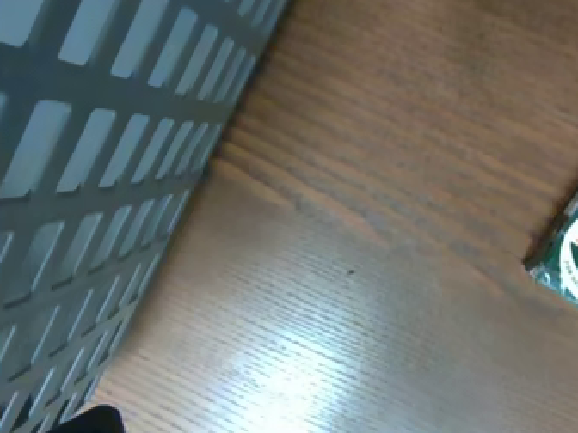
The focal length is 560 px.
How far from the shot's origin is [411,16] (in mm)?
307

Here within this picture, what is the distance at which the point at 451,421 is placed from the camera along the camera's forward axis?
0.313m

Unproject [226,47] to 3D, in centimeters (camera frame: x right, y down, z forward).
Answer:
(-2.5, -7.0, 24.5)

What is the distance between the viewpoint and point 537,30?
0.290 metres

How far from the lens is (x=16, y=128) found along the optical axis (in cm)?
13.8

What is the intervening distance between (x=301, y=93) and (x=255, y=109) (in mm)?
28

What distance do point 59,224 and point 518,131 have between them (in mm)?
230

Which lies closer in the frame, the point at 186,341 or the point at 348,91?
the point at 348,91

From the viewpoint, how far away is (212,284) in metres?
0.345

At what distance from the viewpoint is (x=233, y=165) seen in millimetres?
337

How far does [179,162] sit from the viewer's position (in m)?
0.263

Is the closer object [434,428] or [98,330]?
[98,330]

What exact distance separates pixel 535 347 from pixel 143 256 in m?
0.217

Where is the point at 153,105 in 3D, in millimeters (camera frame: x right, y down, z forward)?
(-45, -38, 205)

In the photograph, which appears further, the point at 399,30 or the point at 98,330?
the point at 399,30

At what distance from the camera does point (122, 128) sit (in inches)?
7.52

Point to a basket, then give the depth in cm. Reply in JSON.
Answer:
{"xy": [9, 157], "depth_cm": 14.1}

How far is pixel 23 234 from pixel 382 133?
201 millimetres
